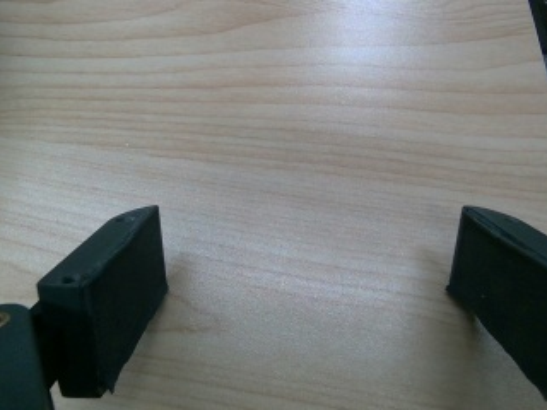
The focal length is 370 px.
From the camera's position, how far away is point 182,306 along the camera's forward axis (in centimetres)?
10.1

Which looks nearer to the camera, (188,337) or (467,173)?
(188,337)

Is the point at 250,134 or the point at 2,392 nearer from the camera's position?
the point at 2,392

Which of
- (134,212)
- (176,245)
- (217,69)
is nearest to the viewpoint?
(134,212)

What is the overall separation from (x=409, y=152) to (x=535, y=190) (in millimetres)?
41

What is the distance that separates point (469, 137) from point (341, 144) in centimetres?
4.5

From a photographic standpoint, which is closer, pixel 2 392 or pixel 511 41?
pixel 2 392

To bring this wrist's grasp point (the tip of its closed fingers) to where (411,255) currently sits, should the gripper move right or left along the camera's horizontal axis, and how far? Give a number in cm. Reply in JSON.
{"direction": "right", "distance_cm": 3.0}

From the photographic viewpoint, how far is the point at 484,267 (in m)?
0.08

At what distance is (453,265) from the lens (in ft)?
0.33

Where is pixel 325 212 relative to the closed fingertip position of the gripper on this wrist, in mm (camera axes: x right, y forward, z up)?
(6, 1, 4)

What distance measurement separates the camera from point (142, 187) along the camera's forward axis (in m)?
0.12

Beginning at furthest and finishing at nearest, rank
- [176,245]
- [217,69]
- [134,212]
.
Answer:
[217,69] → [176,245] → [134,212]

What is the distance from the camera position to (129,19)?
159mm

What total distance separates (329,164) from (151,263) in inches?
2.59

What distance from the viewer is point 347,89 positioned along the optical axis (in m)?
0.14

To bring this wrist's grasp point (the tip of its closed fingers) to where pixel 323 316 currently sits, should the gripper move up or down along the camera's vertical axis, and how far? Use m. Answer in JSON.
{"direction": "down", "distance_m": 0.023}

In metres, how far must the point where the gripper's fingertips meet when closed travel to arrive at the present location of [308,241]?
0.005

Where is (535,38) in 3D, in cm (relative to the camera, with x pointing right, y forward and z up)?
(10.9, 15.2, 6.9)

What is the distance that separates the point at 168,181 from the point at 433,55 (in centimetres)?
11.4

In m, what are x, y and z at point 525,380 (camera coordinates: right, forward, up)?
(0.062, 0.090, -0.043)

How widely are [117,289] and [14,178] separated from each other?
0.264ft

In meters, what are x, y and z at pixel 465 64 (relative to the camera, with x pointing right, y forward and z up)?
(0.076, 0.144, 0.055)

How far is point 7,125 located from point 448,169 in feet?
0.50

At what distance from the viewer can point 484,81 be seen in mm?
140

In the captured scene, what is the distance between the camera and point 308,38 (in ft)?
0.50

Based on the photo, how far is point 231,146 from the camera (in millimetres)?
126
